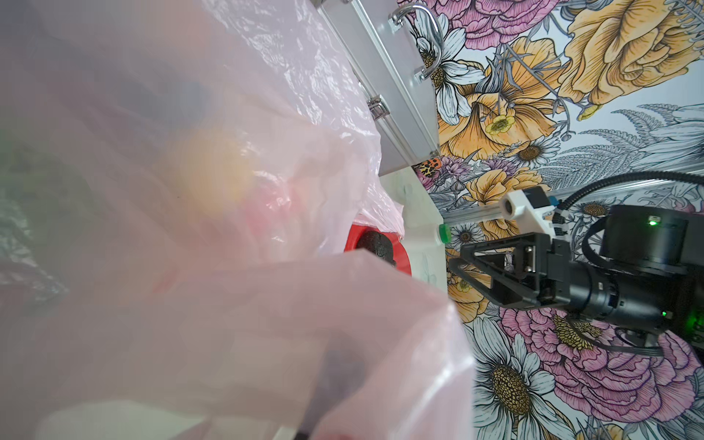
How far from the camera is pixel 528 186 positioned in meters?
0.811

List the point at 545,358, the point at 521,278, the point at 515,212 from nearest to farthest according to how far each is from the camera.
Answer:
the point at 521,278
the point at 515,212
the point at 545,358

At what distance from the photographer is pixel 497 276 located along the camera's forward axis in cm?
29.5

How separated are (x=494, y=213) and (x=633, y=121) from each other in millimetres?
408

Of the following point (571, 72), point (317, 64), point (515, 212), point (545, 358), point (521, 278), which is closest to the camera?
point (317, 64)

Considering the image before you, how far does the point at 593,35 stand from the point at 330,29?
1.875 ft

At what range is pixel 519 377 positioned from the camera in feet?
2.215

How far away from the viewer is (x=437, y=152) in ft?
1.218

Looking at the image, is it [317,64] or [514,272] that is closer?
[317,64]

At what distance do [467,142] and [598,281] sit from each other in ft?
1.733

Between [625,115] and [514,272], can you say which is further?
[625,115]

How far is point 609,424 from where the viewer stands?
0.554m

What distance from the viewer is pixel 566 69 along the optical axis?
1.743 feet

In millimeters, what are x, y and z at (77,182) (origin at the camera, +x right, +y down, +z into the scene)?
(-174, -19, 160)

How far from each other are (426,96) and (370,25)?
6.38 inches

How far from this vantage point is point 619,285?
0.266m

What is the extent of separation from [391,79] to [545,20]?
0.426 m

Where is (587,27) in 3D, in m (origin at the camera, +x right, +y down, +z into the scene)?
(0.464, -0.332, 0.470)

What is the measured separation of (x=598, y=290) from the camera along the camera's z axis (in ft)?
0.853

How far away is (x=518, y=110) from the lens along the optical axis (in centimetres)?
61.9

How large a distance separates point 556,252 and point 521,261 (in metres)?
0.036

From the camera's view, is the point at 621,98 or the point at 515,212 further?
the point at 621,98

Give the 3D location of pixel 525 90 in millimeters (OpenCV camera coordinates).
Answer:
(425, -269, 578)
